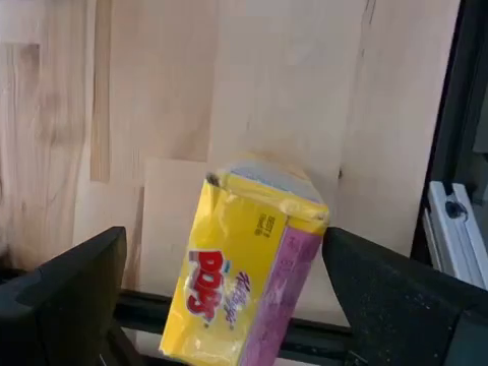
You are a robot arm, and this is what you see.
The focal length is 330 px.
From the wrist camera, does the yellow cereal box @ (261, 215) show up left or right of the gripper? Looks like right.
